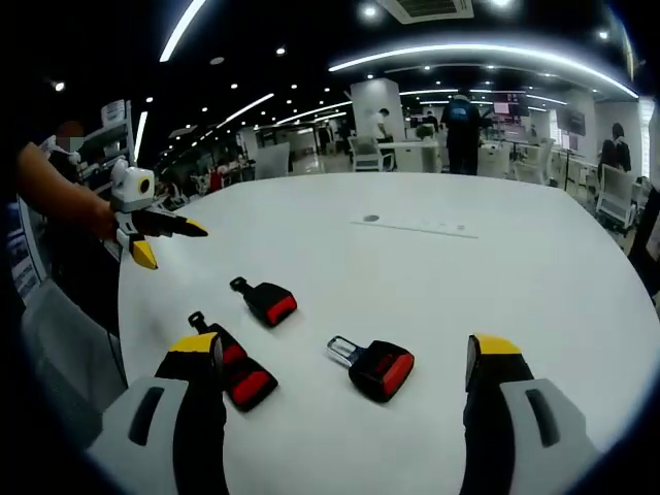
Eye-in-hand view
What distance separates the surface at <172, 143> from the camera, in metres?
Approx. 4.516 m.

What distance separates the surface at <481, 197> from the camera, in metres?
Approx. 0.651 m.

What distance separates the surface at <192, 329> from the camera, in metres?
Approx. 0.277 m.

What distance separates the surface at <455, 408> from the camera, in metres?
Approx. 0.136 m.

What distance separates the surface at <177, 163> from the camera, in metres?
Approx. 4.635 m.

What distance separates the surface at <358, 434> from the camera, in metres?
Approx. 0.136 m.

